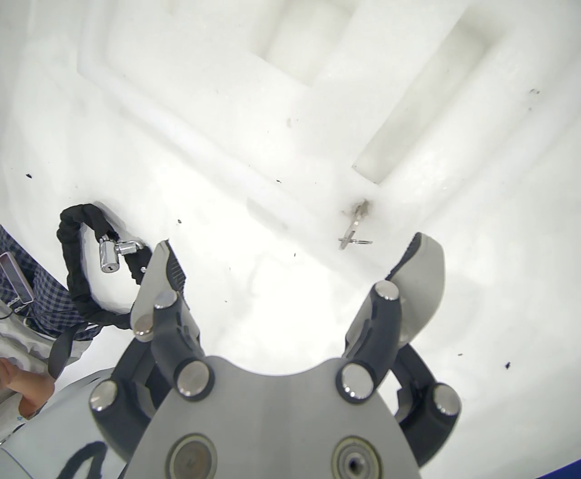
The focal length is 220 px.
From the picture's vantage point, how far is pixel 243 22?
5.06 inches

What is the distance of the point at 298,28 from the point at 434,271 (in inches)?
5.92

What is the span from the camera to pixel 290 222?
0.159 metres

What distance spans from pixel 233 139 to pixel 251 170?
1.04 inches

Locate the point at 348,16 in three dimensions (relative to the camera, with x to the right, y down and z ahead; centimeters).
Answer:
(3.5, -11.9, 11.1)

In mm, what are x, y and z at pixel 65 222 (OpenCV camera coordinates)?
(-286, -13, 267)

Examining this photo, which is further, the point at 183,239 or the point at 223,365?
the point at 183,239

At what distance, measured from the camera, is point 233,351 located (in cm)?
29.3

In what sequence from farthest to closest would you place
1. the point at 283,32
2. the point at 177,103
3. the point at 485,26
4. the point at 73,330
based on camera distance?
1. the point at 73,330
2. the point at 177,103
3. the point at 283,32
4. the point at 485,26

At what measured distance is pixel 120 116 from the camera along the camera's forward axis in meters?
0.219

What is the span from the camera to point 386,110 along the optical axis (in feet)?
0.402

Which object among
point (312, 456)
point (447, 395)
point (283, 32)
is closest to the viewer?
point (312, 456)

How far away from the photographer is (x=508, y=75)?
9.6cm

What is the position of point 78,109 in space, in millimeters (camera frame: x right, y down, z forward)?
(-239, -142, 232)

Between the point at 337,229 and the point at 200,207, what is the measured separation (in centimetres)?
14.9

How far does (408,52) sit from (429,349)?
0.782 ft

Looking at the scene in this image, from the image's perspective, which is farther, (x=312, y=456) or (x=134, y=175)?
(x=134, y=175)

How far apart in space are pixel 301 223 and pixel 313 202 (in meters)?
0.017

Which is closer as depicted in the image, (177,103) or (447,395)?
(447,395)

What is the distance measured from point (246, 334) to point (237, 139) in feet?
0.754

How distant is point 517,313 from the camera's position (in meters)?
0.162

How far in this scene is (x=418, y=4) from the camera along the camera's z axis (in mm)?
99

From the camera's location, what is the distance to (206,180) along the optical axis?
214mm
